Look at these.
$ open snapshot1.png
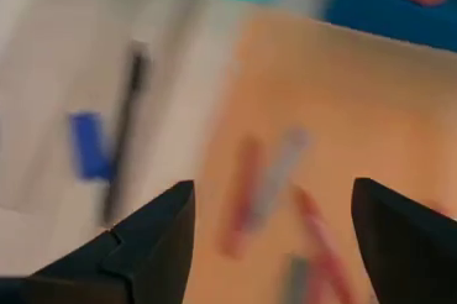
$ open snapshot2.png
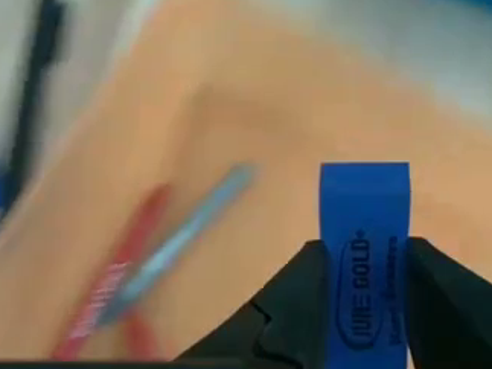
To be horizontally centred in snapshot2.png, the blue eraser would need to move left.
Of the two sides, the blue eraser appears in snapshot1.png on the left.
